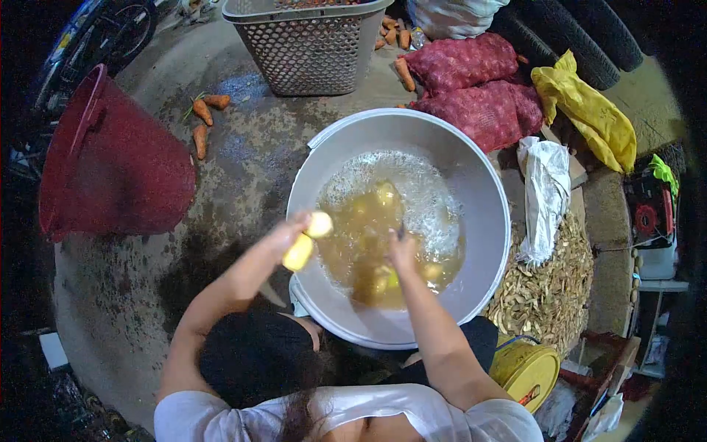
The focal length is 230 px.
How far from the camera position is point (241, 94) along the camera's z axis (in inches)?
27.86

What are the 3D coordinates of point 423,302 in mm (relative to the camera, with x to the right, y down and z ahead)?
(136, 145, 390)

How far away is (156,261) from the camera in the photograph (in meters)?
0.629

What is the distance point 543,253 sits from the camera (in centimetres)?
56.2

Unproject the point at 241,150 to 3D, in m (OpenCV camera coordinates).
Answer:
(-0.375, -0.256, 0.684)

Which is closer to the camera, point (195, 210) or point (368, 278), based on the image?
point (368, 278)

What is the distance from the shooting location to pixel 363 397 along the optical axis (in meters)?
0.201

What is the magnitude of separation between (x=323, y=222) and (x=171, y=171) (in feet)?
2.406

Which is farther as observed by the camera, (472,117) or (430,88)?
(430,88)

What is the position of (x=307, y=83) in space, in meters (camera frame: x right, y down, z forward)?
(-0.137, -0.454, 0.619)

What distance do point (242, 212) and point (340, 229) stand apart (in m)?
0.328

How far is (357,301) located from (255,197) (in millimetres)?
439

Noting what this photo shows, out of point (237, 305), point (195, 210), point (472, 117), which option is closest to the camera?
point (237, 305)

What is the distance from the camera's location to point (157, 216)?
2.143 feet

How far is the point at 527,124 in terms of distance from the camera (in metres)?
0.604

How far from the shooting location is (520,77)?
629mm

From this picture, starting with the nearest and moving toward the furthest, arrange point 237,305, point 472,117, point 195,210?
point 237,305
point 472,117
point 195,210

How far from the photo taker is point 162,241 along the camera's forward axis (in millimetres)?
637

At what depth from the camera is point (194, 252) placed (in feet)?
2.098

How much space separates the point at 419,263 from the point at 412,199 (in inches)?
7.18

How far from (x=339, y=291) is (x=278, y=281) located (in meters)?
0.192

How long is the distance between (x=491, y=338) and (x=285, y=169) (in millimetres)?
776

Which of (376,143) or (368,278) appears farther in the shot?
(376,143)
